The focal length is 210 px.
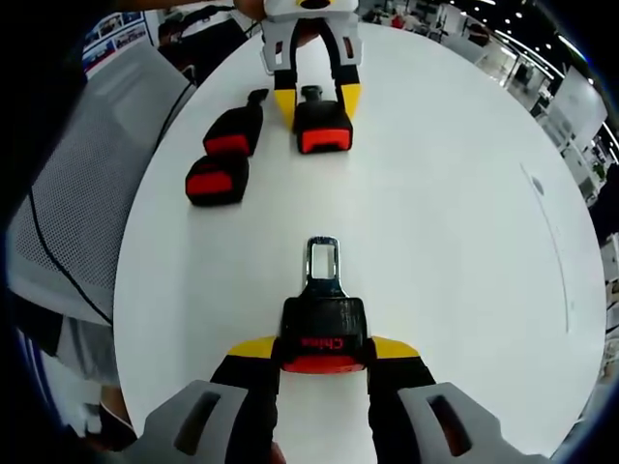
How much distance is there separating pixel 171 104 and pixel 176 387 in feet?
1.40

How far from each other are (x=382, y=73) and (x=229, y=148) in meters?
0.34

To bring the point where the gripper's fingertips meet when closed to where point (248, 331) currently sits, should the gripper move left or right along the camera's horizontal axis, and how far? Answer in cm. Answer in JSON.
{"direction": "left", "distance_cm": 5.2}

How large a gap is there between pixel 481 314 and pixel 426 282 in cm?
7.1

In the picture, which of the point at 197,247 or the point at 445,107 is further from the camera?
the point at 445,107

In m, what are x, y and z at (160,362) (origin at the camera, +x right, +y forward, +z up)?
(-0.136, 0.115, -0.108)

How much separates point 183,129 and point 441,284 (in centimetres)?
36.8

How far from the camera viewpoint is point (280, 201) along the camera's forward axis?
17.0cm

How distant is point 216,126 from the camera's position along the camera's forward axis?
0.17 meters

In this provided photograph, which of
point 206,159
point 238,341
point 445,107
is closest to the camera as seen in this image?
point 238,341

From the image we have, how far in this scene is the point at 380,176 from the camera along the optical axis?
18.1 centimetres

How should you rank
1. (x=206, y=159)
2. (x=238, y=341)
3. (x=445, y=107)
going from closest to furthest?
(x=238, y=341) < (x=206, y=159) < (x=445, y=107)

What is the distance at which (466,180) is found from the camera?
0.18m

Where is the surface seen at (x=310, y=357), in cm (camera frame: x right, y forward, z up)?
(-0.3, 9.8, -6.4)

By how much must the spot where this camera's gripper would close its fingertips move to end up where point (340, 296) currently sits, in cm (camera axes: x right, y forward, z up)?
(1.3, 0.5, 2.4)

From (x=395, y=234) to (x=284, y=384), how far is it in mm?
143

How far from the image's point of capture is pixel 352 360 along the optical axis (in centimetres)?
9.9

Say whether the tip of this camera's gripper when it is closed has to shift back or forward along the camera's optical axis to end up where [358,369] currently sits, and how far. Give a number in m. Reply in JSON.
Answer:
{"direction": "back", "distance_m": 0.025}

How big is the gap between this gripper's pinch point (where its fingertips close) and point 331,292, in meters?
0.03

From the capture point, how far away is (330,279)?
0.14m

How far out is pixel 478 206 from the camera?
0.563 feet

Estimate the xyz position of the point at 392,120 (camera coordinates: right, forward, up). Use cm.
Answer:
(9.8, 21.8, 15.3)

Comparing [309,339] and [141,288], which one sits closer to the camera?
[309,339]

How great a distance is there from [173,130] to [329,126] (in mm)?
248

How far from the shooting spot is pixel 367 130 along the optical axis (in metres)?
0.21

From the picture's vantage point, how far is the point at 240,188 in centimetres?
15.5
